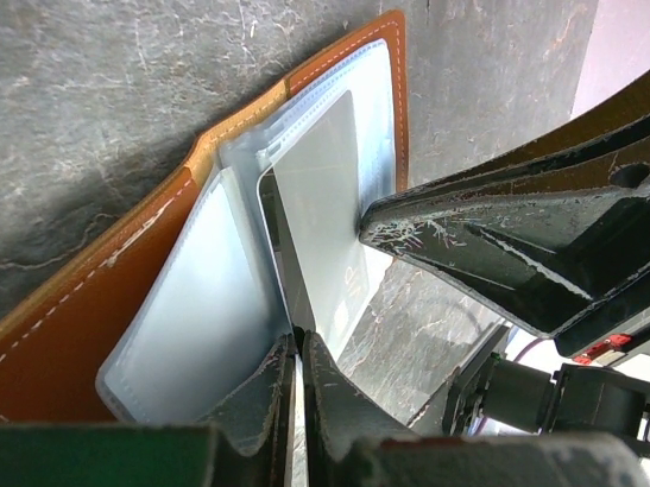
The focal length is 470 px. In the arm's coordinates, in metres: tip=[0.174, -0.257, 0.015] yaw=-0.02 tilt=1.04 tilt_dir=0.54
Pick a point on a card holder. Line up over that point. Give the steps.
Card holder: at (31, 368)
Spot straight below the gripper: (271, 338)
Gap right in the picture ~ -0.076 m
Gap up in the picture ~ 0.029 m, after correcting for the viewing angle (in raw pixels, the point is below the landing spot)
Picture right, in the arm's axes = (cos(yaw), sin(yaw)) = (cos(-0.02), sin(-0.02)) = (1.000, -0.020)
Picture up, in the arm's axes = (-sin(yaw), cos(yaw)) = (0.020, 1.000)
Move = gap right * picture right + gap up * picture up = -0.076 * (1.000, -0.020) + 0.029 * (0.020, 1.000) = (-0.075, 0.031) m
Target = tip + move = (0.174, -0.257) + (-0.075, 0.031) = (0.099, -0.226) m
Distance to move = sqrt((-0.075)**2 + 0.031**2) = 0.081 m
Already lined up (within 0.02 m)? 0.081 >= 0.02, so no
